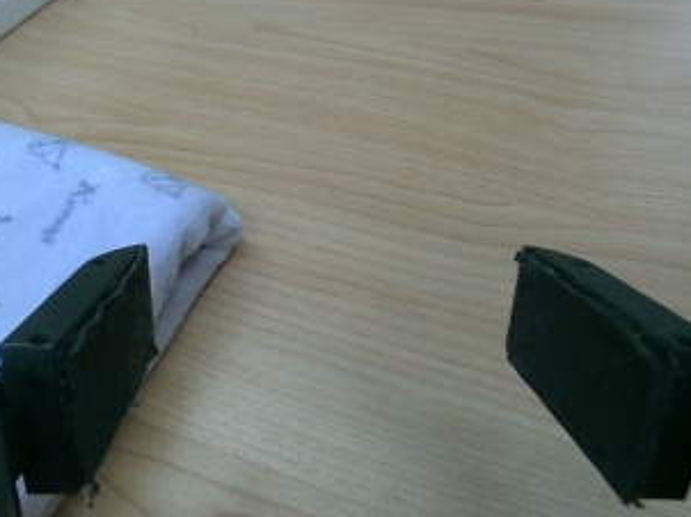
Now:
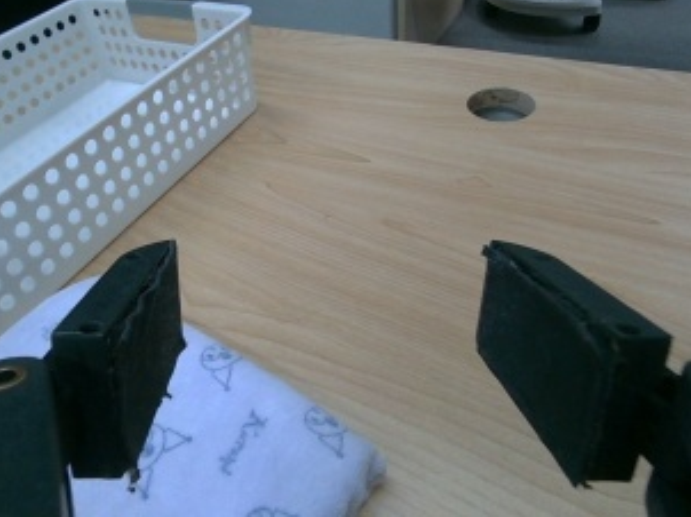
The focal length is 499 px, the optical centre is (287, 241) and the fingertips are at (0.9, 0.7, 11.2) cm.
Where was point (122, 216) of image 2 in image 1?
out of view
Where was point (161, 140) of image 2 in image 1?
out of view
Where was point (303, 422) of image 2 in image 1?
[139, 179]
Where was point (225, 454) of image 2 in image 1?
[49, 225]
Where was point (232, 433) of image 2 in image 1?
[57, 204]
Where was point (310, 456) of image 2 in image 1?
[141, 201]
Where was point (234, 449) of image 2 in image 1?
[59, 218]
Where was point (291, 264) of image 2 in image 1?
[153, 74]
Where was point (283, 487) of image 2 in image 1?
[110, 238]
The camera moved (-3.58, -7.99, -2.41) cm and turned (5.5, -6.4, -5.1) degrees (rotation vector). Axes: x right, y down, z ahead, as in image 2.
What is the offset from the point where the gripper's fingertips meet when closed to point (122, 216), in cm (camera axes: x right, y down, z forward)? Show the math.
Match in image 1: out of view, so can't triangulate
Estimated depth ≈ 33.0 cm
Right of the camera = (x - centre x) * depth / focal length = (122 - 287) * 33.0 / 499 = -10.9 cm
Down from the camera = (y - centre y) * depth / focal length = (216 - 241) * 33.0 / 499 = -1.7 cm
From the fingertips = (right, down, depth) - fingertips = (-10.9, -1.7, 33.0) - (0.9, 0.7, 11.2) = (-11.8, -2.4, 21.8) cm
Is that point where the fingertips would close? no
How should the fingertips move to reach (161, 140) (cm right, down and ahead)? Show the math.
Match in image 1: out of view, so can't triangulate
Estimated depth ≈ 33.8 cm
Right of the camera = (x - centre x) * depth / focal length = (161 - 287) * 33.8 / 499 = -8.5 cm
Down from the camera = (y - centre y) * depth / focal length = (140 - 241) * 33.8 / 499 = -6.8 cm
From the fingertips = (right, down, depth) - fingertips = (-8.5, -6.8, 33.8) - (0.9, 0.7, 11.2) = (-9.4, -7.5, 22.6) cm
Is that point where the fingertips would close? no
